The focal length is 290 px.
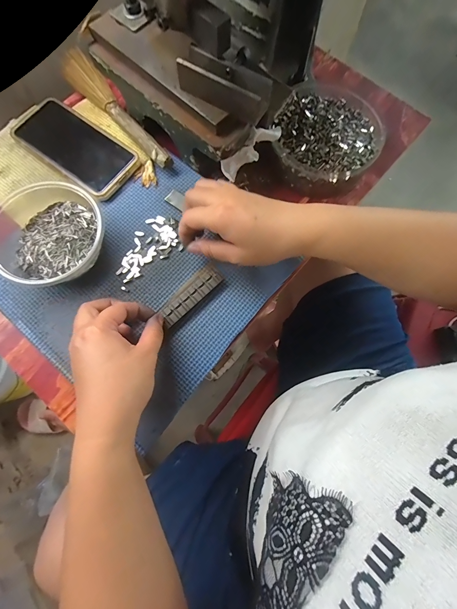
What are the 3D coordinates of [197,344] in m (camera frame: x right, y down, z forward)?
(-0.033, 0.043, 0.310)

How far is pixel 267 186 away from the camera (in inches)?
14.43

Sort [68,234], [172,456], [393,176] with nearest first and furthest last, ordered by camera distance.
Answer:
[68,234]
[172,456]
[393,176]

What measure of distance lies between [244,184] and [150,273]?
0.157 meters

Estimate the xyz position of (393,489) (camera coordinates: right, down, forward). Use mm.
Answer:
(96, 108, 168)

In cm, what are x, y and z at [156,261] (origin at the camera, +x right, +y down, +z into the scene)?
(-8.4, -5.0, 33.3)

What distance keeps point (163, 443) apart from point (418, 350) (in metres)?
0.777

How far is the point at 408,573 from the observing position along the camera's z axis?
0.470 ft

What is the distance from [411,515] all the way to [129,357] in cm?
20.9

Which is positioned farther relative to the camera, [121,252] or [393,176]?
[393,176]

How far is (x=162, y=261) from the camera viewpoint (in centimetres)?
33.4

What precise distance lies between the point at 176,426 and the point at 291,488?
2.754 ft

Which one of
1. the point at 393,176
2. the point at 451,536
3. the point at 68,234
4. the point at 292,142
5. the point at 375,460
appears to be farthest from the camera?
the point at 393,176

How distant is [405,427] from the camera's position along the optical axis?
0.184 metres

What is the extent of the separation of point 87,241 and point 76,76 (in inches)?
10.37

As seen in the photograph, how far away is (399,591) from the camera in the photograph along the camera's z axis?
140 mm

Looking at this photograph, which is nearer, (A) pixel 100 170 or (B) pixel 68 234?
(B) pixel 68 234

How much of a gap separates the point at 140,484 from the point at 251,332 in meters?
0.614

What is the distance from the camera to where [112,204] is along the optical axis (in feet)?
1.154

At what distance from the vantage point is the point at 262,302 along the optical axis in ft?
1.078

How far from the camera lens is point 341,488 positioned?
0.598ft

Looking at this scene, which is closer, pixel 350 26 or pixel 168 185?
pixel 168 185

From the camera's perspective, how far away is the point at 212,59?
278mm
